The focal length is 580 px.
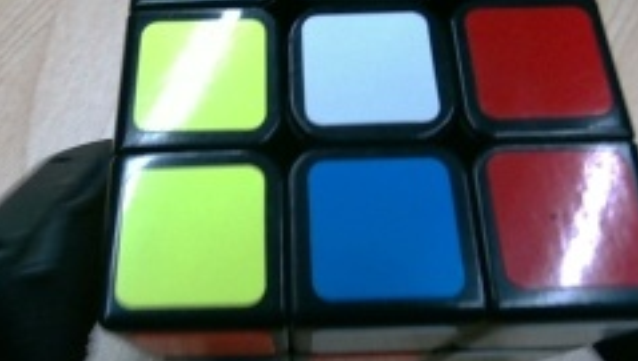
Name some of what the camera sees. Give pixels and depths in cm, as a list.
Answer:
- cube (375, 110): 6.5 cm

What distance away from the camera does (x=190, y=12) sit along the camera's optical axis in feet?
0.23

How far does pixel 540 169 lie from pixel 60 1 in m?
0.12

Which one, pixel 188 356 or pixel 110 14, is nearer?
pixel 188 356

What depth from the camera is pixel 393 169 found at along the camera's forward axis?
0.204 ft

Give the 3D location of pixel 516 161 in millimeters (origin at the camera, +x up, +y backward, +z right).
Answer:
(2, -63, 21)

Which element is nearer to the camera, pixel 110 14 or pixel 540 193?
pixel 540 193

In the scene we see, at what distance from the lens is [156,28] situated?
0.226 feet

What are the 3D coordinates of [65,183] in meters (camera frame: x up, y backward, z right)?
(0.000, -0.072, -0.032)

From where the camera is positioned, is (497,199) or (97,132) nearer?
(497,199)

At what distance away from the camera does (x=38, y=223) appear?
6.4 centimetres

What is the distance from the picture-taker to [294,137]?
65mm

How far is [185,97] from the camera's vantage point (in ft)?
0.21

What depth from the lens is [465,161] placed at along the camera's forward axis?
6.5cm

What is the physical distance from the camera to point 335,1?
7.0 cm

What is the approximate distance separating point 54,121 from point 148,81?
70 millimetres

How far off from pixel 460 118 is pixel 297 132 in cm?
1.8
